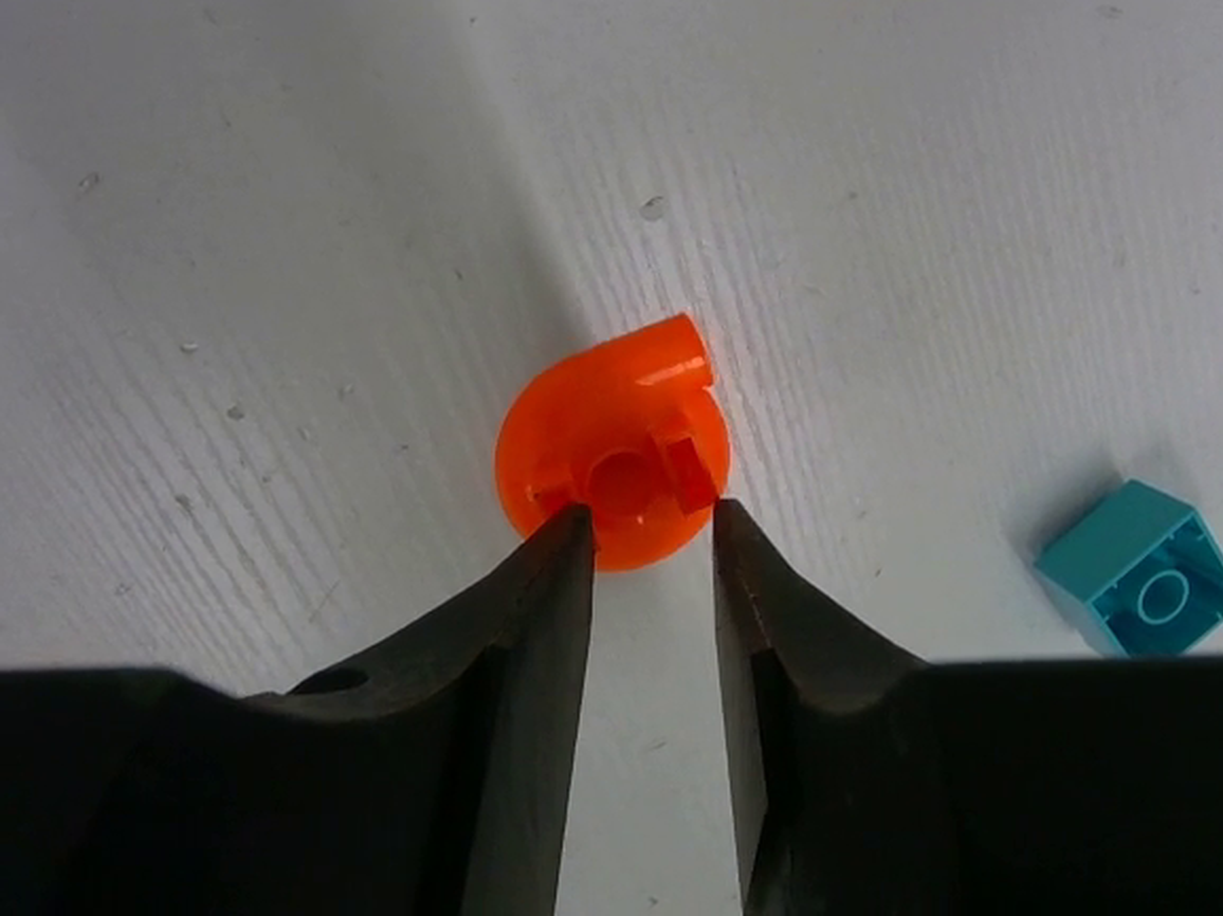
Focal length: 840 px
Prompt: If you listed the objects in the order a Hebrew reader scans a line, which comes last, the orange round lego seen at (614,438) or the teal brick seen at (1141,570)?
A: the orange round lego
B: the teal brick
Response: A

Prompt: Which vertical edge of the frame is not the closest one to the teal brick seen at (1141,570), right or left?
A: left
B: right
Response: A

